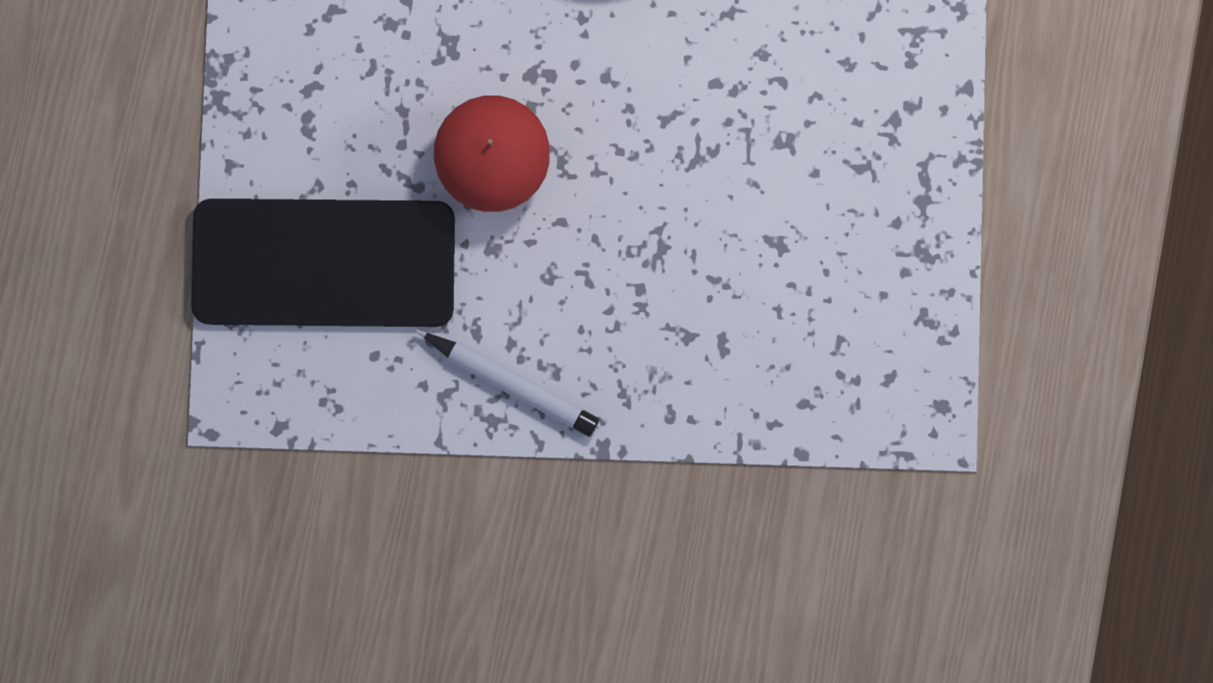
Looking at the phone, how wide is it (feet)? Just the number.
0.2
Give an estimate of the overall length of the phone. I need it in feet. Just the number.
0.5
